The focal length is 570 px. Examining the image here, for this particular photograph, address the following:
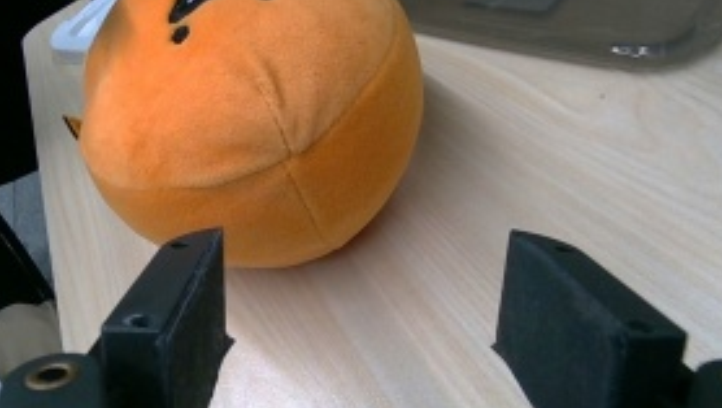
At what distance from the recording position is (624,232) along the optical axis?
7.44 inches

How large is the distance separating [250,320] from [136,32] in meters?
0.108

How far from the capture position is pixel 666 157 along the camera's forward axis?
204 millimetres

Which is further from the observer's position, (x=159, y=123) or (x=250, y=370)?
(x=250, y=370)

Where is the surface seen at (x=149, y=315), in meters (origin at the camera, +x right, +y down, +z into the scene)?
(-0.028, 0.015, 0.071)

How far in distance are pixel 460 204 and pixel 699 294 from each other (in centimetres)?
8.1

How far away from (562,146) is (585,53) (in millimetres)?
52

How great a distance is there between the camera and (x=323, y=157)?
15.8 cm

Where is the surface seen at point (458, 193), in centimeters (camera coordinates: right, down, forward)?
(3.7, -0.4, 22.1)

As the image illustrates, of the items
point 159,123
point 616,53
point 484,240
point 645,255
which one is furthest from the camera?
point 616,53

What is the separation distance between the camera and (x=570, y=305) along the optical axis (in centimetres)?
8.3

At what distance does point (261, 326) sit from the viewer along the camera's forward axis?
0.673ft

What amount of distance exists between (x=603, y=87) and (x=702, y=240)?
0.080 metres

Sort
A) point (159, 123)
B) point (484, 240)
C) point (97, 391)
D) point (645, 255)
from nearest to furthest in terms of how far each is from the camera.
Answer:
point (97, 391), point (159, 123), point (645, 255), point (484, 240)

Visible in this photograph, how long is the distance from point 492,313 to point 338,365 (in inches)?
2.06

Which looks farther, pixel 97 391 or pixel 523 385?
pixel 523 385

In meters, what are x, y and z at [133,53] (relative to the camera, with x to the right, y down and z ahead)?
(-0.066, -0.044, 0.159)

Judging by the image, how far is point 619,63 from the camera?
241 millimetres

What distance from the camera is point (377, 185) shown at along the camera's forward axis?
17.9 centimetres

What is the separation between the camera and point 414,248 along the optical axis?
210 mm

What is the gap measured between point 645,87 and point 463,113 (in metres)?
0.069

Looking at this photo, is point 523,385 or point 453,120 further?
point 453,120

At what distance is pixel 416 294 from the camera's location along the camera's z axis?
0.196 meters
